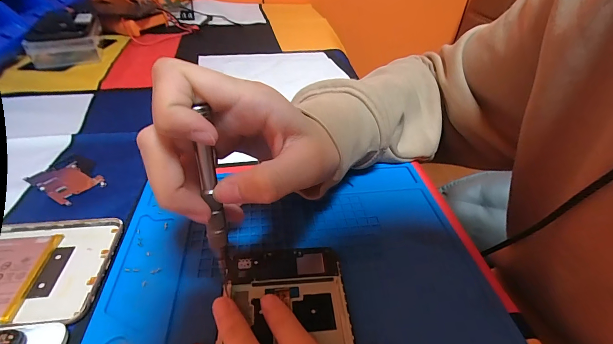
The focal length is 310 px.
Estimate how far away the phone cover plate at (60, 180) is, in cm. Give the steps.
Edges: (24, 179), (106, 185)
Real span ≈ 6.8 cm
Span in pixels = √((106 − 24)² + (185 − 179)²) = 82 px
Distance from the camera = focal length × real span / span in pixels = 310 × 6.8 / 82 = 25.7 cm
